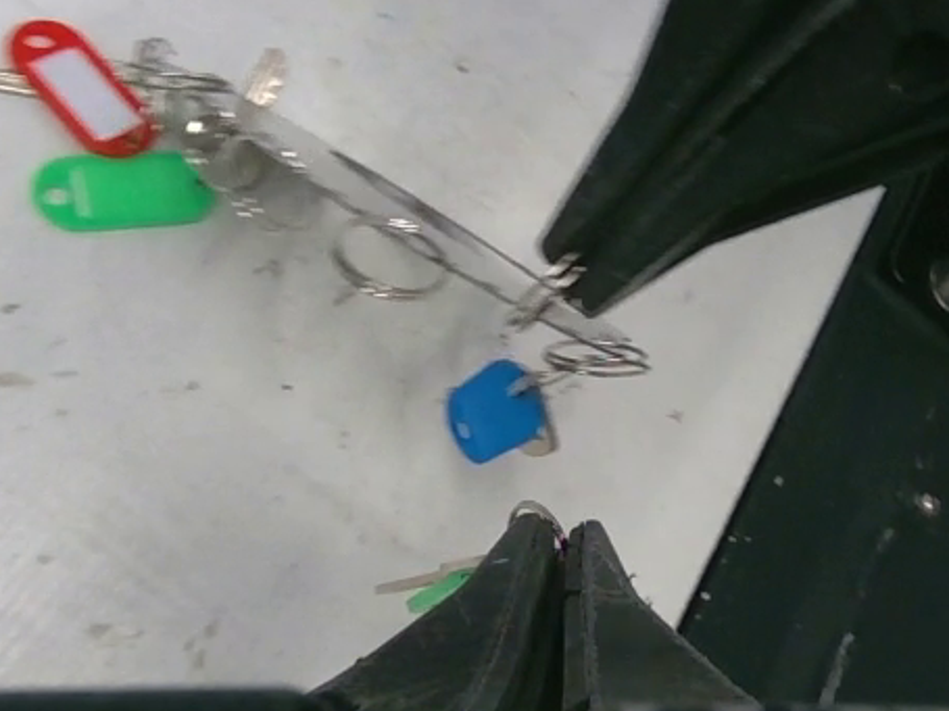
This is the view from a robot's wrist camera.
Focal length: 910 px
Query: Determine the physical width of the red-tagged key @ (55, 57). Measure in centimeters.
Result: I'd estimate 2.2 centimeters.
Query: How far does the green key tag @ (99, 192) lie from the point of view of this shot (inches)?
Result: Roughly 10.2 inches.
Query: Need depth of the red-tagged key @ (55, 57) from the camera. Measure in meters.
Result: About 0.264 meters from the camera.
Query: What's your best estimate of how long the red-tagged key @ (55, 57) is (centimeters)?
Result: around 4.8 centimeters
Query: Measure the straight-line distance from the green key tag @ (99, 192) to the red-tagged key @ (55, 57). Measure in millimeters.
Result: About 45 millimeters apart.
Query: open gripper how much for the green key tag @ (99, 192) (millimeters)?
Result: About 21 millimeters.
